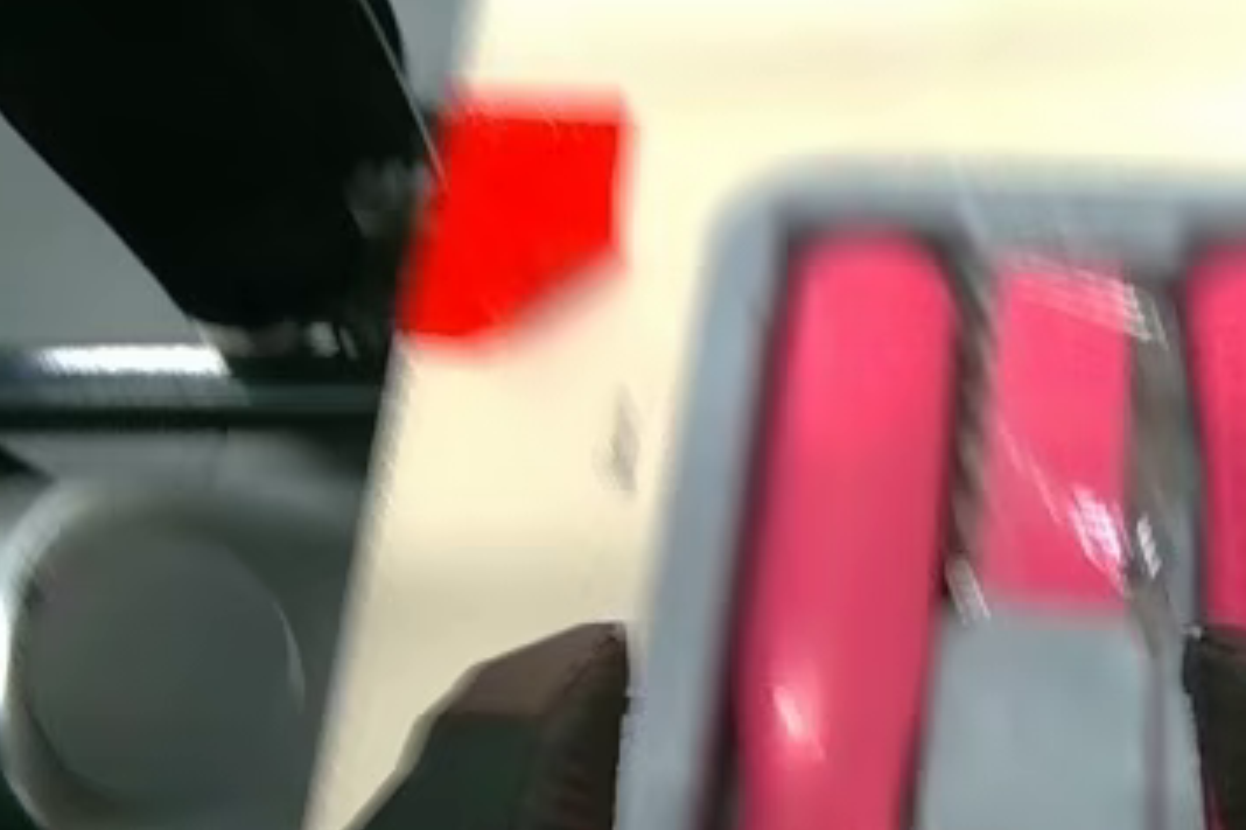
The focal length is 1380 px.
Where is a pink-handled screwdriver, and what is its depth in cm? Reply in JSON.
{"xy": [852, 474], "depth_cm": 15.4}
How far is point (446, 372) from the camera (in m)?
0.198
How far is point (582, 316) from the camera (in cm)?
19.9
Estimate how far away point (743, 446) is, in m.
0.159
